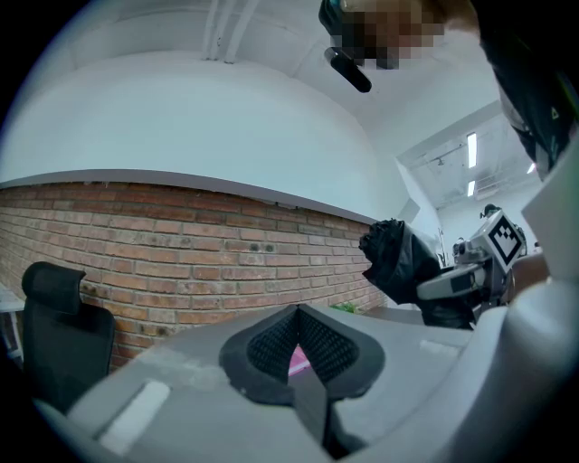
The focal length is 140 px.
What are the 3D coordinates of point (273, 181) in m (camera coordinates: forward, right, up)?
(0.537, -0.077, 0.217)

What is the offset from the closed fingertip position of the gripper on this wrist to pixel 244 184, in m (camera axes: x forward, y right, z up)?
(0.368, -0.186, 0.241)

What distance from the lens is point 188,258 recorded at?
1.464 ft

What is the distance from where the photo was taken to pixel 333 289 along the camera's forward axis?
73.3 cm

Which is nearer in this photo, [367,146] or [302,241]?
[302,241]

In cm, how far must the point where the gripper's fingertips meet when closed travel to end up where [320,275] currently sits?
64.3

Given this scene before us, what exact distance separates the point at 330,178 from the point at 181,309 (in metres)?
0.93

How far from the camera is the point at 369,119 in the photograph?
122.2cm

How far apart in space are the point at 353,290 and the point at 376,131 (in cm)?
164.8

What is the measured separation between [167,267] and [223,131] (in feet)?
1.96

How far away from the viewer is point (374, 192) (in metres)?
0.95

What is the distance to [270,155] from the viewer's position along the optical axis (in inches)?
21.98

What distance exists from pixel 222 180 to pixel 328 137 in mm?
810

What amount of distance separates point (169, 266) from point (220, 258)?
0.20 m

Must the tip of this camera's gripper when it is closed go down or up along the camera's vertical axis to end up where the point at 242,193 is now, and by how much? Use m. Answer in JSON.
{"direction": "up", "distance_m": 0.224}

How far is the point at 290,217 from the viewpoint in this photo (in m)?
0.70

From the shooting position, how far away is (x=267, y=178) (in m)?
0.53

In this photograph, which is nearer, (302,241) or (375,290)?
(302,241)

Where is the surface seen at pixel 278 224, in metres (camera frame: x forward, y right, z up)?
(0.659, -0.069, 0.045)

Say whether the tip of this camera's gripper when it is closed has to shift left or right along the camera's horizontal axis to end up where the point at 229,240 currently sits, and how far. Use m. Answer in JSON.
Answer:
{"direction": "left", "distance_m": 0.270}

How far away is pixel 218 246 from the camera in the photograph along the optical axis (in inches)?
20.09

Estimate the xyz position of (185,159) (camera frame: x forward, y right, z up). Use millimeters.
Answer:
(382, -388, 270)

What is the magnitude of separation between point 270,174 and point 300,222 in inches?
11.80

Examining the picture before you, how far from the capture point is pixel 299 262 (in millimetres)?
671

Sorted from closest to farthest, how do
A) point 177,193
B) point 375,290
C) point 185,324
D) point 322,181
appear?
1. point 185,324
2. point 177,193
3. point 322,181
4. point 375,290

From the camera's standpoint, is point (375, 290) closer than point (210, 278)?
No

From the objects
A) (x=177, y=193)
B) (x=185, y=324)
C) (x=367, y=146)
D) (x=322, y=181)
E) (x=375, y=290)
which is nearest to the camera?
(x=185, y=324)
